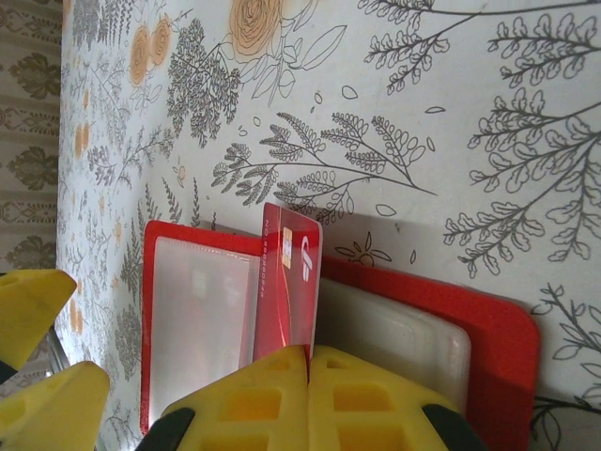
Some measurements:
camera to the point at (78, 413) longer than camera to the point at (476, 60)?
yes
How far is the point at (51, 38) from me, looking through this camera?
approx. 22.2 in
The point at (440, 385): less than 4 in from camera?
yes
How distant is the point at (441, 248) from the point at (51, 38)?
approx. 27.8 in
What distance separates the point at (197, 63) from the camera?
approx. 7.2 in
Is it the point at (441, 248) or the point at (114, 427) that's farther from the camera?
the point at (114, 427)
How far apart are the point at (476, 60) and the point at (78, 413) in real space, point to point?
approx. 6.6 in
